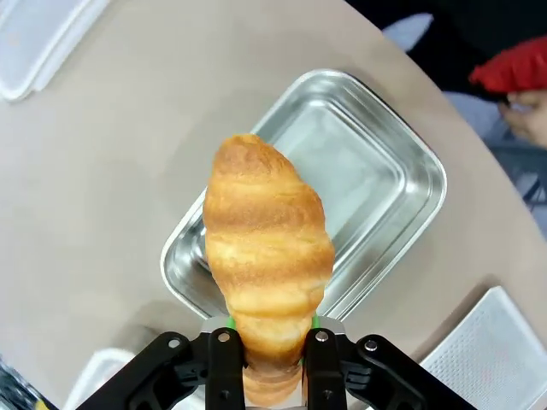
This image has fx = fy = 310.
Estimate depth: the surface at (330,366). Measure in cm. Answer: About 8.7 cm.
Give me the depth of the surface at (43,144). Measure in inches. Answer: Depth: 9.3 in.
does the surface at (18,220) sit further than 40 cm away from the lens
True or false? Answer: false
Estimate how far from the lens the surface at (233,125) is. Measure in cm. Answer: Estimated at 23.5 cm.
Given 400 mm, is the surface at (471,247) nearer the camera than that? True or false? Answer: true
